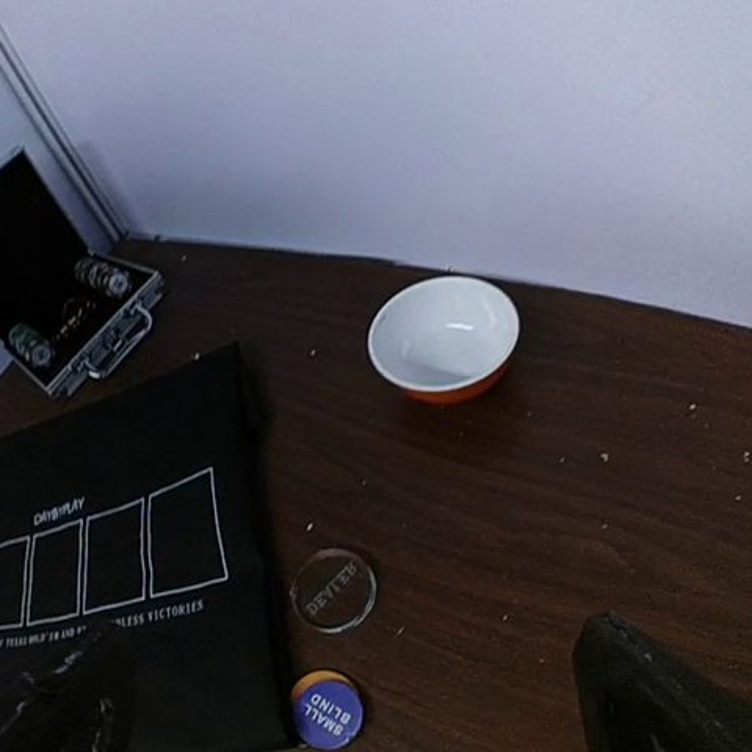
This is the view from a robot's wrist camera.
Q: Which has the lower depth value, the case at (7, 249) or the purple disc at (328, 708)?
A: The closer one is the purple disc.
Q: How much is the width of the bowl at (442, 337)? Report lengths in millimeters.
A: About 115 millimeters.
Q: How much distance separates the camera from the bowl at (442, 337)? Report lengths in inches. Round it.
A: Maybe 17 inches.
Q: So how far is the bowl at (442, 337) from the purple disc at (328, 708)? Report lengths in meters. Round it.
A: Somewhere around 0.30 meters.
